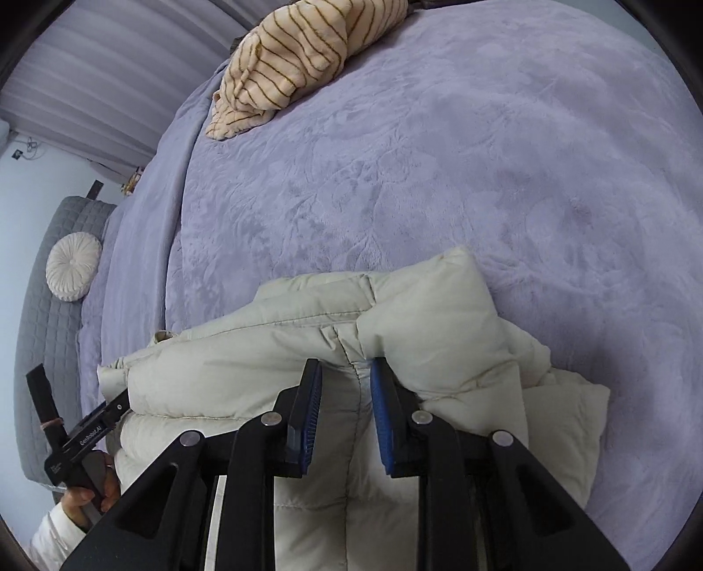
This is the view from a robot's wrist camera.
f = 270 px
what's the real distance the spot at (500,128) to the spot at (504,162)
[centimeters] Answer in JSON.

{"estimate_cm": 2.9}

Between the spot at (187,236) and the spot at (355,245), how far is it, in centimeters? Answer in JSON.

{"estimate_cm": 26.8}

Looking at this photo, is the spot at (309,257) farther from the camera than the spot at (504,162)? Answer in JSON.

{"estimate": true}

